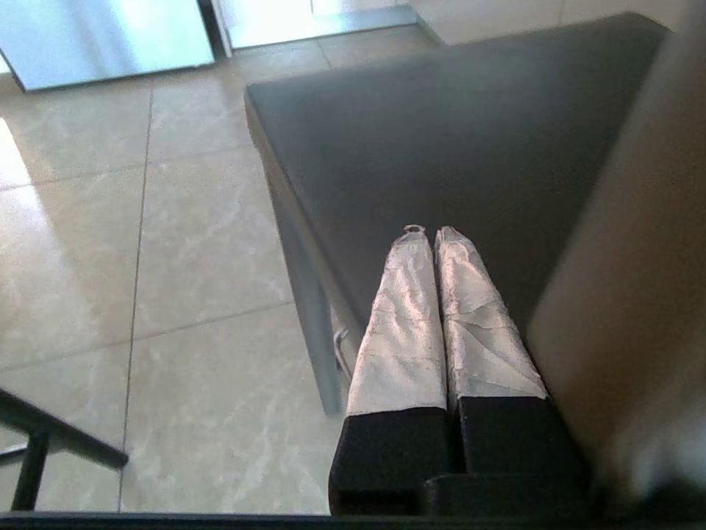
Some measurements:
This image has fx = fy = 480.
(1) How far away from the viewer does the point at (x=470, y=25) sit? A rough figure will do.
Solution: 117 cm.
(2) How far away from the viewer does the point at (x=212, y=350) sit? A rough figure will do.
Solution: 92 cm.
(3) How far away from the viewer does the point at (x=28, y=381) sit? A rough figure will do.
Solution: 89 cm.
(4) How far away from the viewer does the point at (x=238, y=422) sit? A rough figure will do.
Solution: 82 cm.
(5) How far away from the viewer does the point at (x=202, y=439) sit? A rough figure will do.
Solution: 80 cm.
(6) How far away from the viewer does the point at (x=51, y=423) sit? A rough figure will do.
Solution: 65 cm.
